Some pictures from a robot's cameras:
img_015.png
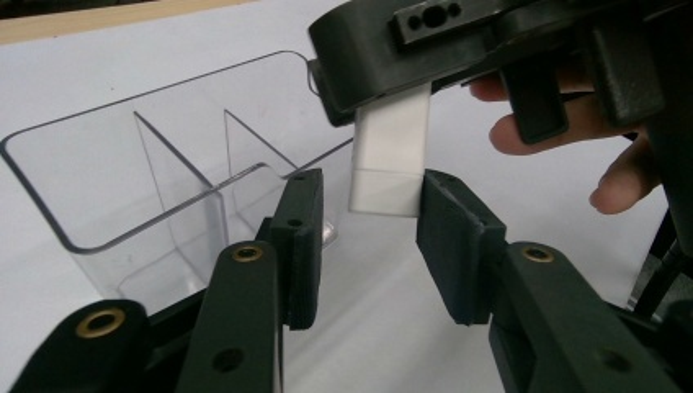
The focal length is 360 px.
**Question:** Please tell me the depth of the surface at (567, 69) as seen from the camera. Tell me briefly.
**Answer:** 5.8 inches.

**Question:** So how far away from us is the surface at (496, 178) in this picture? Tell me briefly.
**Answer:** 12.4 inches from the camera.

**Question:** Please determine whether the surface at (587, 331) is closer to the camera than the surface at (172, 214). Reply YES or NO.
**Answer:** YES

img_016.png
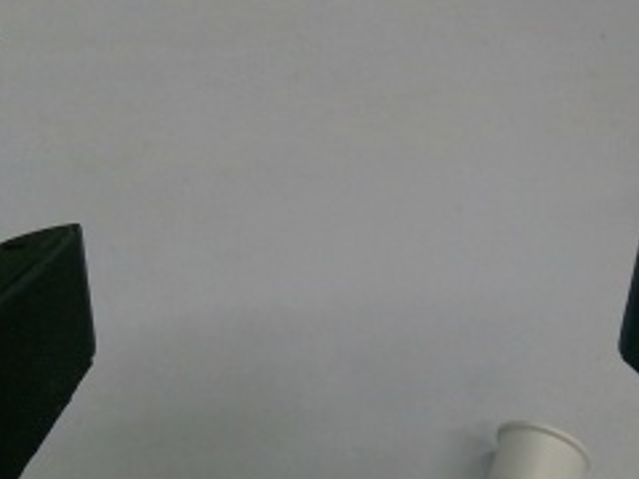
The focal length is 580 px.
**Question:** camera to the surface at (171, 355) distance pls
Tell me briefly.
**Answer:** Somewhere near 7.3 inches.

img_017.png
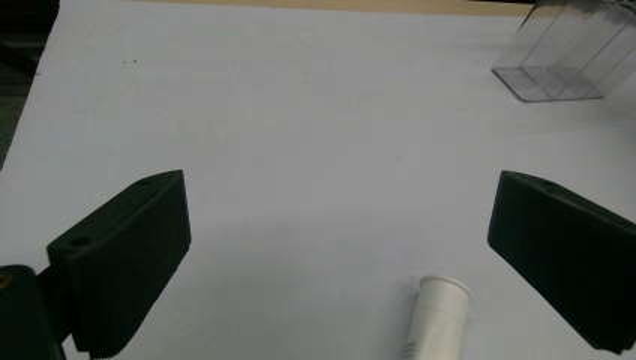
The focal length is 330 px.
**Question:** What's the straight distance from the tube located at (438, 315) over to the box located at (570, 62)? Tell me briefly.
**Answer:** roughly 11.8 inches

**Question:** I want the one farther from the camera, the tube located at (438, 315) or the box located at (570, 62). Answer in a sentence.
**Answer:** The box sits farther back.

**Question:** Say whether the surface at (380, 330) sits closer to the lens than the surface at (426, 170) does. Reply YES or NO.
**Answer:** YES

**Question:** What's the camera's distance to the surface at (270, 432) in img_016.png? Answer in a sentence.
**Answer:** It's about 6.9 inches away.

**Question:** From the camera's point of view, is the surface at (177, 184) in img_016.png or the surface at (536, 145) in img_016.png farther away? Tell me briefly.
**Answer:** The surface at (536, 145) in img_016.png.

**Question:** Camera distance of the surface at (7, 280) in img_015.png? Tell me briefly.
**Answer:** Approximately 7.2 inches.

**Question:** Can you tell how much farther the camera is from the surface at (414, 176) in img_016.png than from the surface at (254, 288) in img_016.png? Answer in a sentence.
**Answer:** That's about 2.0 inches.

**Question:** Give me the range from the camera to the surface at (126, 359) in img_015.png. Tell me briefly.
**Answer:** Depth: 2.0 inches.

